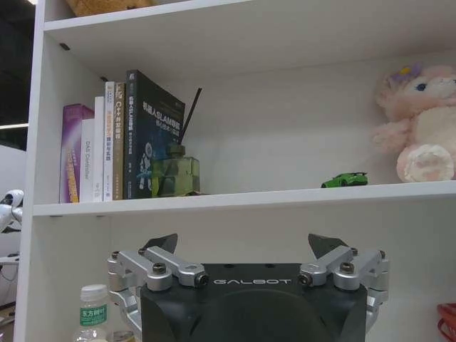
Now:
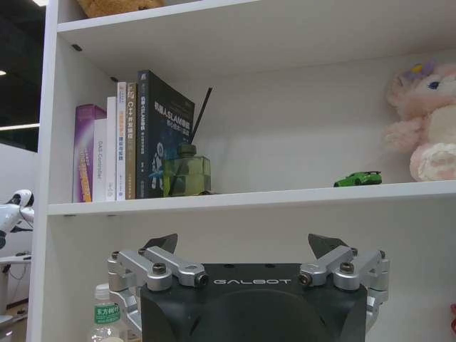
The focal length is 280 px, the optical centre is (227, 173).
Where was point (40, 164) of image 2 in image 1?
[27, 165]
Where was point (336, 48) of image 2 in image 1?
[326, 50]
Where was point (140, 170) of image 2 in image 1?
[127, 171]
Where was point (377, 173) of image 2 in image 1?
[364, 174]
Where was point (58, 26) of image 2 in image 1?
[44, 25]
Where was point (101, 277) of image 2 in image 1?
[89, 278]
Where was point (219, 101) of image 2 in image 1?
[209, 101]
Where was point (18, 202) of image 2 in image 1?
[10, 202]
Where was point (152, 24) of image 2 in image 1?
[140, 24]
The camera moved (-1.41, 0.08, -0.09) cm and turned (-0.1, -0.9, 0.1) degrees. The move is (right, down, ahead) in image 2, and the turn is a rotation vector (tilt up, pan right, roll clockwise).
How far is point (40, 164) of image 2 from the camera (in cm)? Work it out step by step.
In image 1: (27, 165)
Lens distortion: small
Without the rotation = (27, 165) rotated by (0.1, 0.9, -0.1) degrees = (34, 165)
Disparity in x = 34 - 40 = -6 px, too small to triangulate
Estimated depth: about 49.5 cm
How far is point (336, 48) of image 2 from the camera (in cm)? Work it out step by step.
In image 1: (326, 50)
Lens distortion: small
Without the rotation = (326, 50) rotated by (0.1, 0.9, -0.1) degrees = (331, 49)
Disparity in x = 331 - 336 = -5 px, too small to triangulate
Estimated depth: about 61.4 cm
